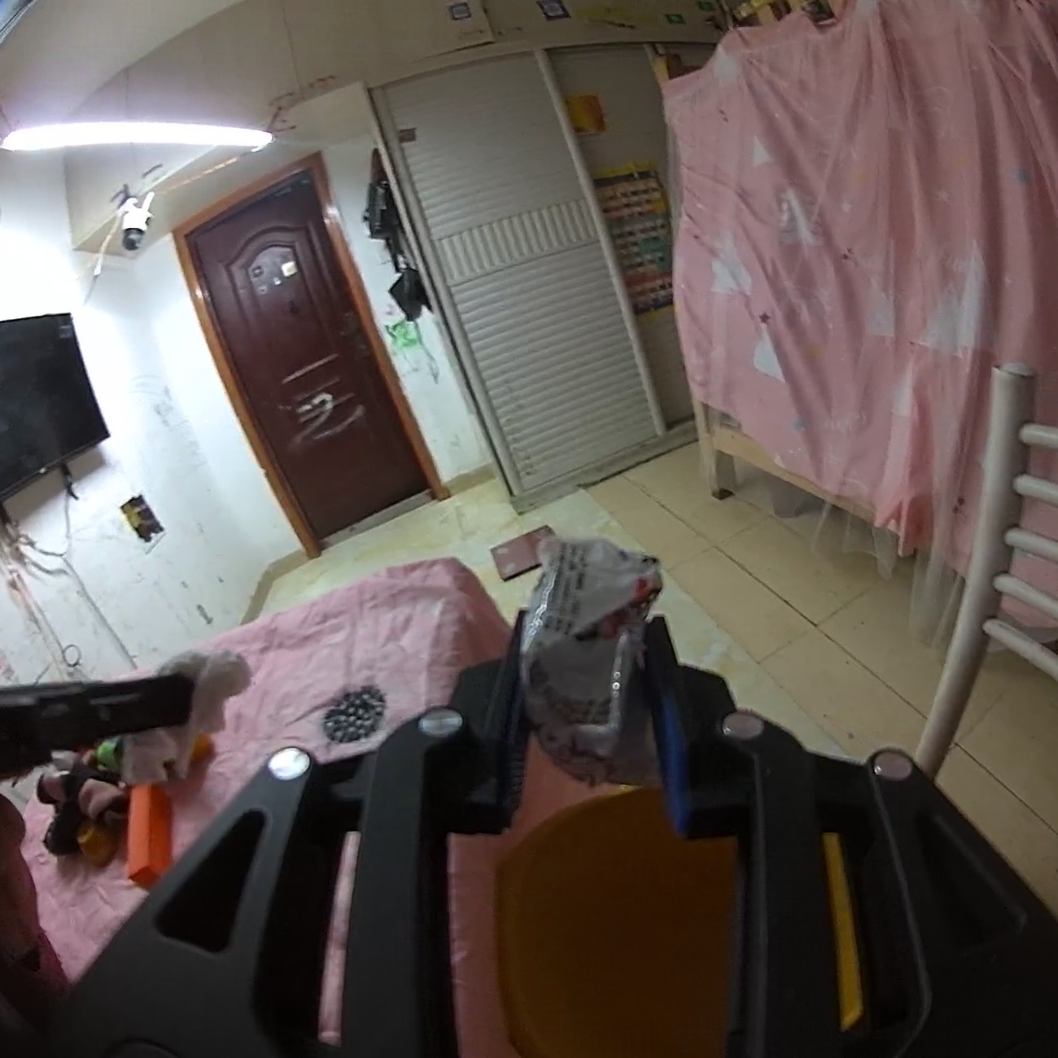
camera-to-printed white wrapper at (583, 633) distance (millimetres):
101
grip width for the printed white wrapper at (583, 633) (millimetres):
24
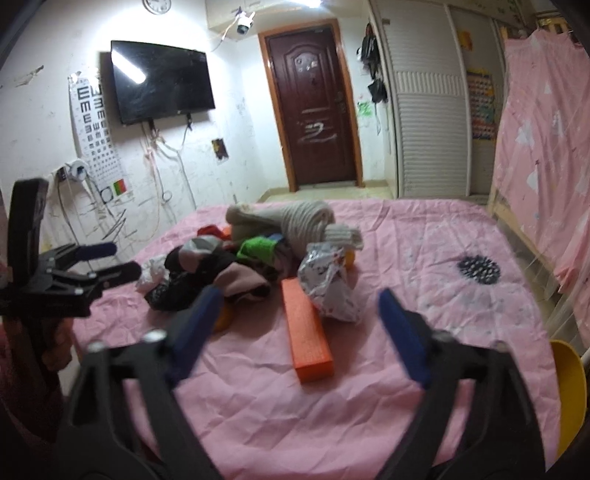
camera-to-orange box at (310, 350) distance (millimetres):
131
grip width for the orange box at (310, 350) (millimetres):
23
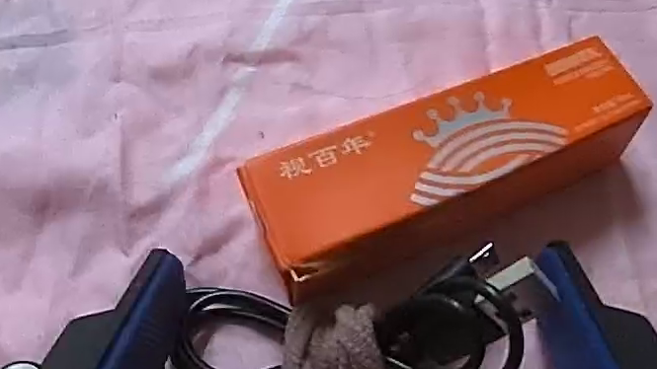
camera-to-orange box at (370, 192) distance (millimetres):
115
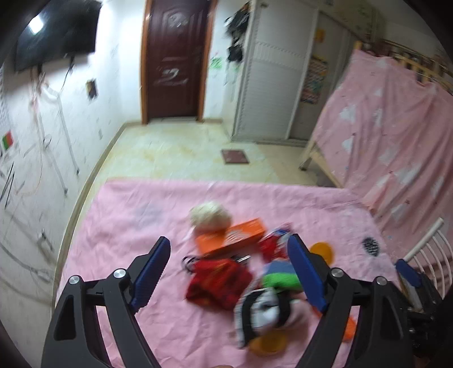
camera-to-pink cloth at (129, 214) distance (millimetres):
237
